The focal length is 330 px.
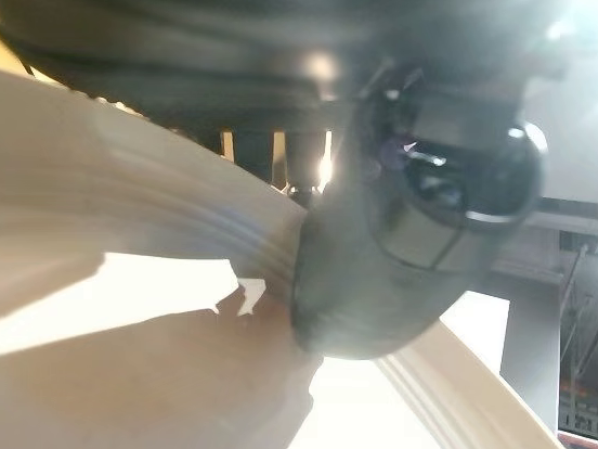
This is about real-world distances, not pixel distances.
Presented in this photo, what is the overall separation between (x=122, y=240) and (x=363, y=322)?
56 millimetres

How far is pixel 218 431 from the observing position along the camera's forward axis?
6.2cm

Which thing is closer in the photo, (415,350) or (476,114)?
(476,114)

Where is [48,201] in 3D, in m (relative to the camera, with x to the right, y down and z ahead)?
(-0.052, -0.005, 0.069)

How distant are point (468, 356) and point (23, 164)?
9.7 centimetres

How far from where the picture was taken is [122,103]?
0.07 metres

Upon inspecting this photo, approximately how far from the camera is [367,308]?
0.06 m

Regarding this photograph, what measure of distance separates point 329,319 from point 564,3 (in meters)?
0.06

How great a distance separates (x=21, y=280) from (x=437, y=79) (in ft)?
0.27

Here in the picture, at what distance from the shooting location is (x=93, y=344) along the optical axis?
6.2 cm

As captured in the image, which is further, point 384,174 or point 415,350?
point 415,350

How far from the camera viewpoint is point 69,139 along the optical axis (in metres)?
0.07

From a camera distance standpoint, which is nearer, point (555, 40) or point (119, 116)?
point (555, 40)

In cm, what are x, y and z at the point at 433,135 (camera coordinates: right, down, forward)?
(1.9, -1.2, 4.6)

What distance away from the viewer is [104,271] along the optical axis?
72mm

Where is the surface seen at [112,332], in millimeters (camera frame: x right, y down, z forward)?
(-36, 21, 65)

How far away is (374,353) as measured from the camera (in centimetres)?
7.4

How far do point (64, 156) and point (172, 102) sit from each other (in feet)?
0.09

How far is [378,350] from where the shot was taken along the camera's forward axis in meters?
0.07

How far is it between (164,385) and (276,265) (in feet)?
0.12

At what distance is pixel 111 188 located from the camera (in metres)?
0.07
